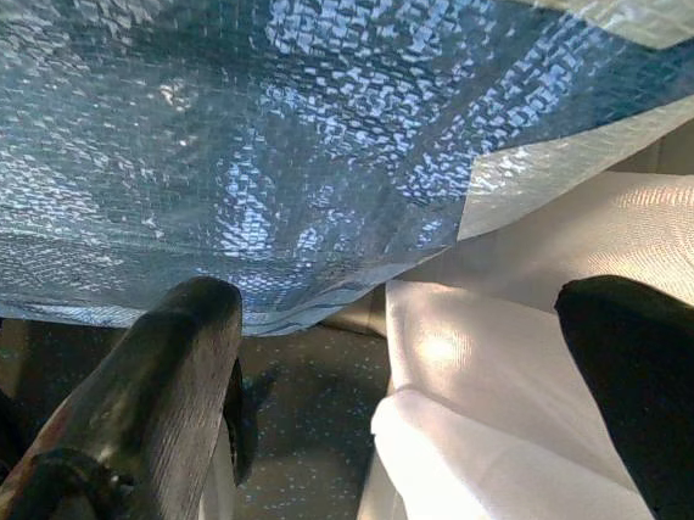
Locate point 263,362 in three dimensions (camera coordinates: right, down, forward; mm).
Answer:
(-106, 130, 625)

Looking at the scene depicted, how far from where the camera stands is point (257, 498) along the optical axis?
618 millimetres

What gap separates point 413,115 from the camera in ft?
0.40

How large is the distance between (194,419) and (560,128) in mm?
111

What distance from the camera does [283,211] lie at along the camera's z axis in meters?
0.16

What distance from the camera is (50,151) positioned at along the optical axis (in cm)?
13.0

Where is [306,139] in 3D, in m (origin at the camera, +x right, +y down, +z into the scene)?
(-0.011, -0.032, 0.129)

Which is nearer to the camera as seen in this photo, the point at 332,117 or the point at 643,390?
the point at 643,390

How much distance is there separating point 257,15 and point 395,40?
0.03m

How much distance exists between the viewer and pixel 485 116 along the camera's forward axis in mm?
122

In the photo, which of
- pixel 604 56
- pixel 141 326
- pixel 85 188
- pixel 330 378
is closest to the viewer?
pixel 141 326

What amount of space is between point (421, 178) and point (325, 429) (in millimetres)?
504

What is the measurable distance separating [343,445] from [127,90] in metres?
0.54

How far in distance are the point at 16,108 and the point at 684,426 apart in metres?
0.15

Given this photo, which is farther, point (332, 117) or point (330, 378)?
point (330, 378)

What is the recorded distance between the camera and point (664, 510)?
0.249 ft

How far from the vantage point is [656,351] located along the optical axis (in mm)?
74

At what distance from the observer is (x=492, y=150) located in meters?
0.14

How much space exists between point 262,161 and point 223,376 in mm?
67

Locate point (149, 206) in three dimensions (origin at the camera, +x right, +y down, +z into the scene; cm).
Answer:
(-6.4, -1.7, 15.7)

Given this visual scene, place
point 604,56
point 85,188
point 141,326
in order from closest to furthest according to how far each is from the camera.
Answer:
1. point 141,326
2. point 604,56
3. point 85,188

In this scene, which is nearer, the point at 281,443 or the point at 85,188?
the point at 85,188

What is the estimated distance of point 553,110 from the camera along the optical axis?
12.0cm
